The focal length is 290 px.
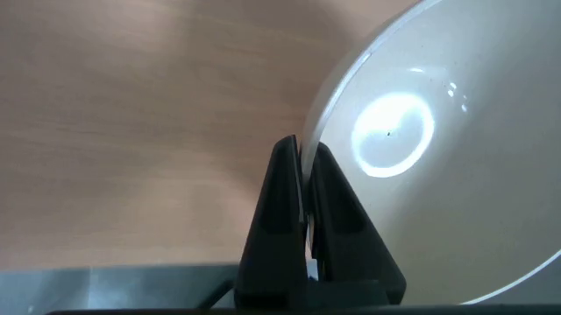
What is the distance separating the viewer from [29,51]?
0.121m

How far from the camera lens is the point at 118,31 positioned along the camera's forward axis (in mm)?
134

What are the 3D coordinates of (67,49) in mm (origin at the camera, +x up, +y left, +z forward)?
(50, 94, 126)

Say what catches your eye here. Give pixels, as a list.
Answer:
- large bowl [421, 175]

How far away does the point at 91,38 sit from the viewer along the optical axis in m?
0.129

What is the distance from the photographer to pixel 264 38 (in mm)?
159

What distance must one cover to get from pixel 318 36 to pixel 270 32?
3.1cm

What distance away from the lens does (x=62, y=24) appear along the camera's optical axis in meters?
0.126

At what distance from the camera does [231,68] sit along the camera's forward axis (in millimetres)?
150

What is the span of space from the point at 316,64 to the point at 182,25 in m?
0.076

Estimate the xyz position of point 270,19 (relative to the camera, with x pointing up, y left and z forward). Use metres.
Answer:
(0.081, 0.005, 0.162)

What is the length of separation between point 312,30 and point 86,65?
0.121m

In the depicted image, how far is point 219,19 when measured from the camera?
152mm

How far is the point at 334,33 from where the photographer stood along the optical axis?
0.176 m

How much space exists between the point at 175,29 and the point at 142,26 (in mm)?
15
